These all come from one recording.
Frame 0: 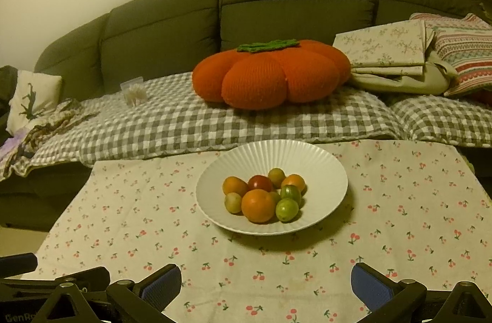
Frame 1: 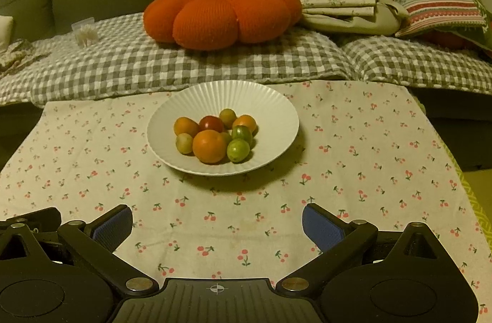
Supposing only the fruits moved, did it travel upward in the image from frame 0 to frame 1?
yes
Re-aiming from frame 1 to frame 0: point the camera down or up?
up
